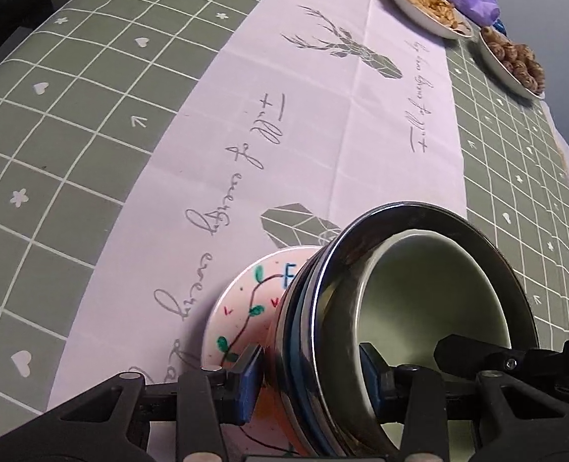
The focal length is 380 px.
Does the gap between the lens and the spot at column 277, row 184 exceed 20 centimetres?
yes
Verify: the pale runner at column 312, row 118 has smaller depth from the camera than the spot at column 452, row 297.
no
I want to know how far the white painted fruit plate at column 244, row 309 is from the camera. A rough figure will do. Spell it out.
twenty-one centimetres
Find the distance between the purple bag at column 472, row 2 and the white painted fruit plate at column 244, row 309. A rough figure will do. Spell it out.
ninety-three centimetres
